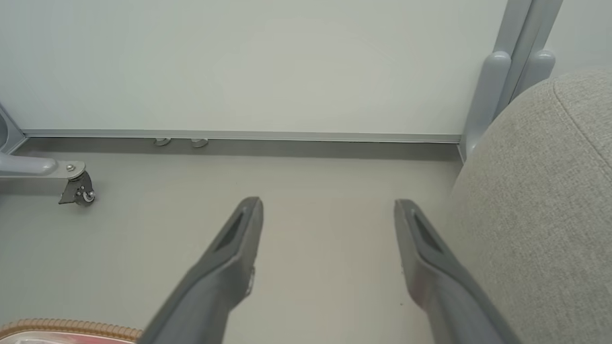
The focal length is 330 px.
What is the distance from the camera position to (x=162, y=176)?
70.5cm

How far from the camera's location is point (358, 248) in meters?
0.534

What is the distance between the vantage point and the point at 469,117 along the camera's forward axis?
1.874 ft

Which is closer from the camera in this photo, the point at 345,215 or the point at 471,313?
the point at 471,313

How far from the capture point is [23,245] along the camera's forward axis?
597 millimetres

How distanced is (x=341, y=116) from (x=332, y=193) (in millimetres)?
146

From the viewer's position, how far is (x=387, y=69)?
0.541 metres

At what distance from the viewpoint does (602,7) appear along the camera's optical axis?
0.439 meters

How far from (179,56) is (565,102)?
545 millimetres

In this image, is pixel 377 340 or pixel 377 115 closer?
pixel 377 340

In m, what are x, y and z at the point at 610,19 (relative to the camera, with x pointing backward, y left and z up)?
(-0.447, -0.434, 0.219)

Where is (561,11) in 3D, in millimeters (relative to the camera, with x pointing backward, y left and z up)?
(-452, -362, 229)

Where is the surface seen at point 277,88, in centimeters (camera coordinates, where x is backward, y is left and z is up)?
(-58.8, 5.0, 14.7)

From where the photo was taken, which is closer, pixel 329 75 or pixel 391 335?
pixel 391 335

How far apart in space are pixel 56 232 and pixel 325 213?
0.502 m

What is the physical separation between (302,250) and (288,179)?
17.4 centimetres

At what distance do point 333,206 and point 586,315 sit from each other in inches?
17.82

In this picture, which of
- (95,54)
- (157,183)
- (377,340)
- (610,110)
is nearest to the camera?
(610,110)

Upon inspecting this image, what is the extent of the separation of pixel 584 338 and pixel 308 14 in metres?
0.487

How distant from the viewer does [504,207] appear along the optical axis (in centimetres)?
24.8

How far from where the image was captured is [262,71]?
0.570m

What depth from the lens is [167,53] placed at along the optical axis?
56.9cm

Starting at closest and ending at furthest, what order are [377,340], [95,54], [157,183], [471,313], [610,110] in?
1. [471,313]
2. [610,110]
3. [377,340]
4. [95,54]
5. [157,183]
